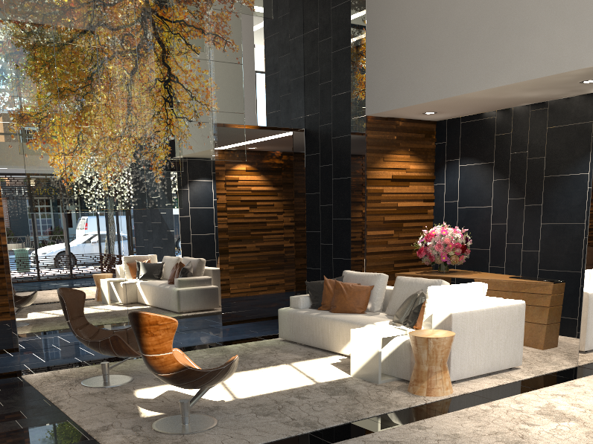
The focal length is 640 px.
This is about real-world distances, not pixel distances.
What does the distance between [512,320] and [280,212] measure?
25.1 ft

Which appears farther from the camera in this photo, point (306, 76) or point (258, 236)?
point (258, 236)

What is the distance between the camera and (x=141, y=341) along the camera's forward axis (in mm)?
4327

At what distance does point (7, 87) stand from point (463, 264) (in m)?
6.09

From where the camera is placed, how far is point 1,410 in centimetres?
509

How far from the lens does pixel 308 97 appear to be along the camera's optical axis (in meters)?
9.96

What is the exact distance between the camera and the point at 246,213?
12.8 m

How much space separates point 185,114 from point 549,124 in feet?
14.2

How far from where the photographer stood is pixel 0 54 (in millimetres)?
6782

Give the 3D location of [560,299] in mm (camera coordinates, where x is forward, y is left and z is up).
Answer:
(7258, -2952, -868)

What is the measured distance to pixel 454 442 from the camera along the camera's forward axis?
13.6 ft

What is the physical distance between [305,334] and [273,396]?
2141 millimetres

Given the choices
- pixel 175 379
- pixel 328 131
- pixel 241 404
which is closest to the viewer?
pixel 175 379

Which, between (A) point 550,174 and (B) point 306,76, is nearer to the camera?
(A) point 550,174

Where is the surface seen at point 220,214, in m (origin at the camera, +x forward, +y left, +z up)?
(12.51, 1.44, 0.12)

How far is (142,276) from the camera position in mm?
8518

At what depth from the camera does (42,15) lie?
7039mm

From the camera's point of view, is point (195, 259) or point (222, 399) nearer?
point (222, 399)

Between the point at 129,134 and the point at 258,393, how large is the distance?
11.6 ft

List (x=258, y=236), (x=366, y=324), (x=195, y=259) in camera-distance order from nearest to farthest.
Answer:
(x=366, y=324), (x=195, y=259), (x=258, y=236)

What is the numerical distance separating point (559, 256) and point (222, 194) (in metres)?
6.54

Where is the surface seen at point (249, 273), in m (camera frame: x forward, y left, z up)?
(12.87, 0.93, -1.02)

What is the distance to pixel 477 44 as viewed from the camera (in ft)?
24.5
